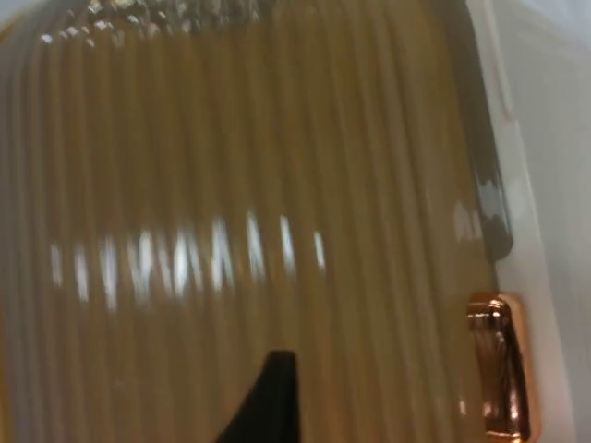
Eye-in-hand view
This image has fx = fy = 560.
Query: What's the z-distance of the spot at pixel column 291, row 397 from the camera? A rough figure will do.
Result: 97 millimetres.
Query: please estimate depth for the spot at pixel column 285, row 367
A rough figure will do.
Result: 108 millimetres.
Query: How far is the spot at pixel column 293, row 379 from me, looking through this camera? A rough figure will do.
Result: 103 millimetres.
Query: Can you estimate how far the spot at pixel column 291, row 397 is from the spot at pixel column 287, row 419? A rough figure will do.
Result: 7 millimetres.
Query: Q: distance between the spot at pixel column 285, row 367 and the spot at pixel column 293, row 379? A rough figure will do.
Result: 5 millimetres.
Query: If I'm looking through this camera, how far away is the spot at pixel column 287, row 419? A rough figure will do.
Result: 90 millimetres.
